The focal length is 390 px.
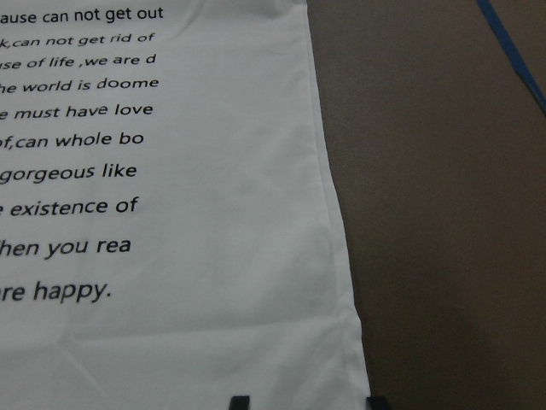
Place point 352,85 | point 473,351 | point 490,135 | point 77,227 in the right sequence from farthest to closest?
point 352,85
point 490,135
point 77,227
point 473,351

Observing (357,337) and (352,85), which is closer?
(357,337)

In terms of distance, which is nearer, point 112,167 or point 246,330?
point 246,330

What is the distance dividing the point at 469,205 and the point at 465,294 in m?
0.050

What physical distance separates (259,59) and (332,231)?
13.4 cm

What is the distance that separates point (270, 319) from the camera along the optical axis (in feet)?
0.589

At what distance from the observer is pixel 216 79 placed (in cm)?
25.7

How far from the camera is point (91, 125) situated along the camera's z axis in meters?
0.236

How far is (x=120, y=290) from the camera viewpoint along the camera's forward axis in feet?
0.613

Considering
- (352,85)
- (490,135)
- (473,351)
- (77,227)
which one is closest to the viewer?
(473,351)

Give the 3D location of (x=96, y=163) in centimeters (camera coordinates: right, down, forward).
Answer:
(-10.0, -2.3, 22.3)

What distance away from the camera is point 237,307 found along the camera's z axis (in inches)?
7.19

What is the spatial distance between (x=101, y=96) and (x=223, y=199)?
0.111 metres

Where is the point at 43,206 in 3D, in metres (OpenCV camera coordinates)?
(-0.123, 0.001, 0.209)

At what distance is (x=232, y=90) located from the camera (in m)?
0.251

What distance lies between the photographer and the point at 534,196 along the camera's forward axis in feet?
0.698

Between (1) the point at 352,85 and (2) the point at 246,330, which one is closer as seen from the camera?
(2) the point at 246,330

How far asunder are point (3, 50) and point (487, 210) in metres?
0.323

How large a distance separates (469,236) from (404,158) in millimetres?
55

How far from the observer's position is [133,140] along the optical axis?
0.759 ft

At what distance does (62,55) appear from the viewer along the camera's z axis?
0.873 feet

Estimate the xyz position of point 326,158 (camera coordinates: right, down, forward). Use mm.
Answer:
(30, -26, 224)

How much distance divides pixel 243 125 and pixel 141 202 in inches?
2.96
